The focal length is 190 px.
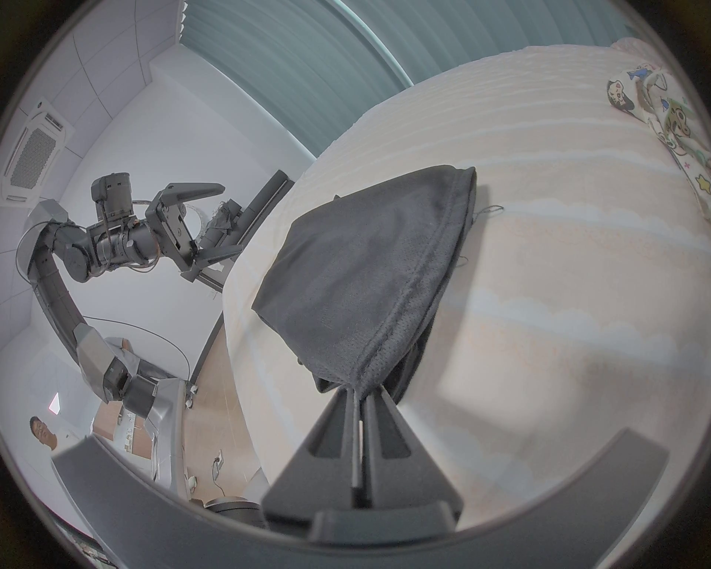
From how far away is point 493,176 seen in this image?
0.14m

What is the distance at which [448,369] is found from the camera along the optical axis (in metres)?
0.10

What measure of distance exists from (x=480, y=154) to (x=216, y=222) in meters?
2.30

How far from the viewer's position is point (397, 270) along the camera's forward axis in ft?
0.40

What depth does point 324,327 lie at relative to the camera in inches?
5.48

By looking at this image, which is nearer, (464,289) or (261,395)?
(464,289)

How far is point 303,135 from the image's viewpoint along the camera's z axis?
1893mm

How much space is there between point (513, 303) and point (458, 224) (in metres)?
0.06

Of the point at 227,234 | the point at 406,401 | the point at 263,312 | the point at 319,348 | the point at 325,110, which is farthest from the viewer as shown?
the point at 227,234

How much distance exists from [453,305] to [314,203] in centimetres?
41.3

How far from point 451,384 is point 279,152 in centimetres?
271.9

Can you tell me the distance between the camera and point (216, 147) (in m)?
1.63

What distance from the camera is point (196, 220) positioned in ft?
5.85

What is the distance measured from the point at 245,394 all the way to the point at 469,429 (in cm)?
25.0

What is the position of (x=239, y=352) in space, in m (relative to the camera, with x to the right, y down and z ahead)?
(-0.196, 0.114, 0.283)

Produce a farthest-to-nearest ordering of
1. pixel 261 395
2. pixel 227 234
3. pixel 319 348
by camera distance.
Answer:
pixel 227 234
pixel 261 395
pixel 319 348

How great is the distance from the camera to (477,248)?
0.391 feet

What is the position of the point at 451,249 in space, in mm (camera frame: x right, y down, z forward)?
(59, -21, 109)

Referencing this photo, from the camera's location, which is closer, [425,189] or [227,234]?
[425,189]

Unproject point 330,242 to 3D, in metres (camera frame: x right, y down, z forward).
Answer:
(-0.026, -0.045, 0.200)

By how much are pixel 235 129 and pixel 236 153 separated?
12.34 inches

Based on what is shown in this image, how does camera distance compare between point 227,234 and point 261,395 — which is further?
point 227,234

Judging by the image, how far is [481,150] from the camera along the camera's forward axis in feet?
0.53
